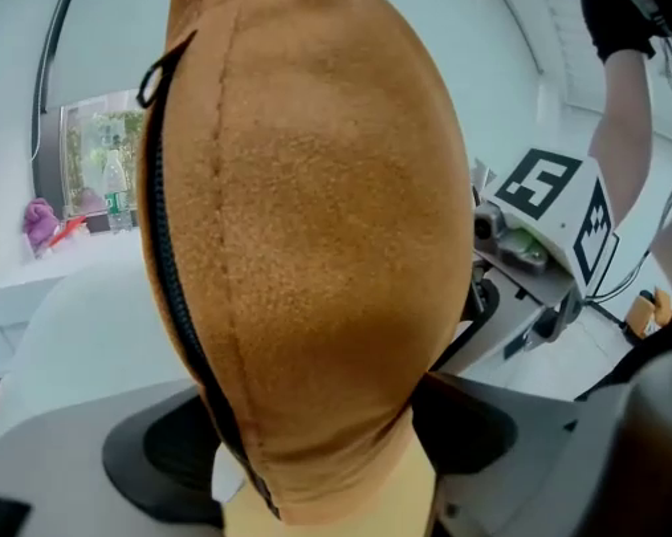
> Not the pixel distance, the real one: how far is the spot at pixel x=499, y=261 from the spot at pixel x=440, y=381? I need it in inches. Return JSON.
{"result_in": 4}
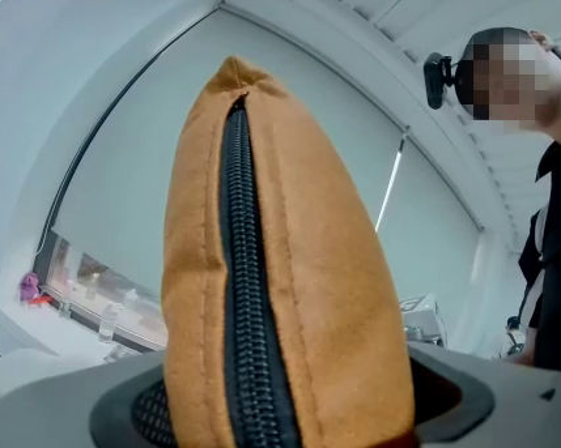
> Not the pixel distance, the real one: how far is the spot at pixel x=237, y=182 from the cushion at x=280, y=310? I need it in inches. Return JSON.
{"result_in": 2}
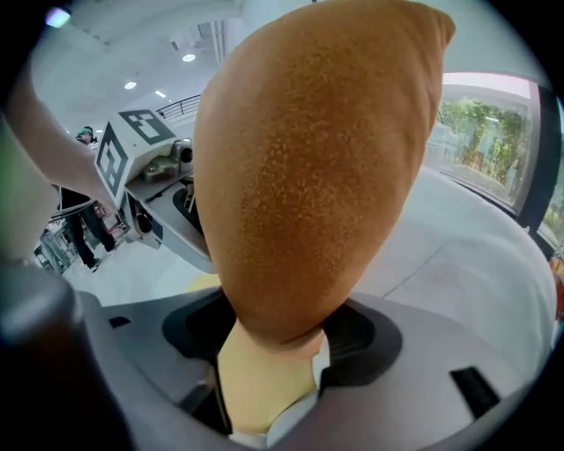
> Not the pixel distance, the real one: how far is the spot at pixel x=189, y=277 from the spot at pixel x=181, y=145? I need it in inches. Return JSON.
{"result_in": 17}
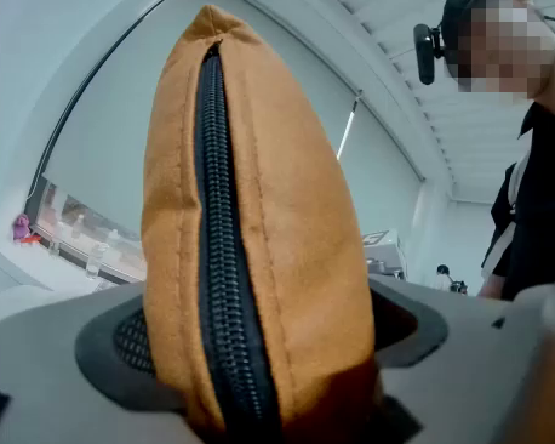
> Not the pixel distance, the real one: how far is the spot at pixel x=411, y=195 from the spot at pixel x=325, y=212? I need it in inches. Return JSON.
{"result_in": 108}
